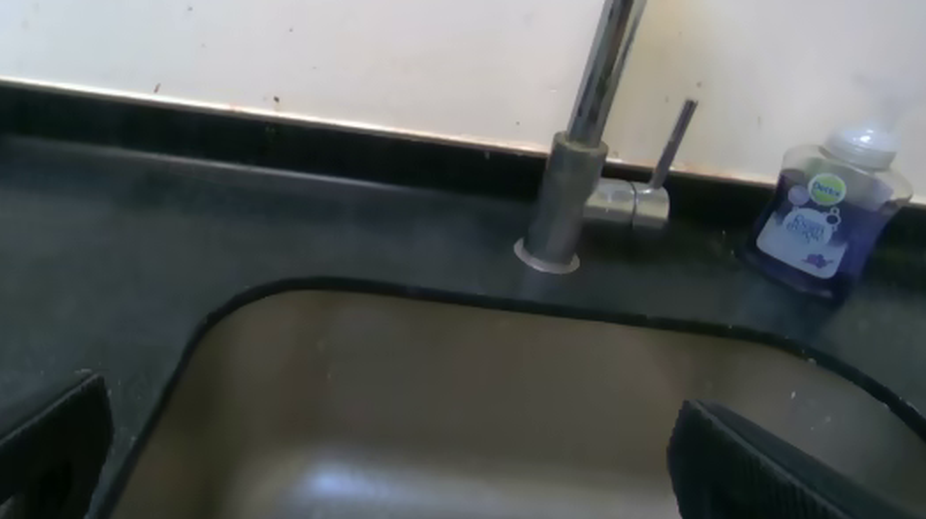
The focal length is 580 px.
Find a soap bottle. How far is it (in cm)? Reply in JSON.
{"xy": [842, 191], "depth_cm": 36.1}
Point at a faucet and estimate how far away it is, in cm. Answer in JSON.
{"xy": [582, 196], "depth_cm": 35.3}
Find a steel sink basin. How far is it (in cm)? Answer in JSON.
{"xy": [370, 410], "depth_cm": 27.9}
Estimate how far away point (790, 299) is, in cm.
37.2
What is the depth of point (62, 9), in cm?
41.8
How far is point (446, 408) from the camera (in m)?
0.283
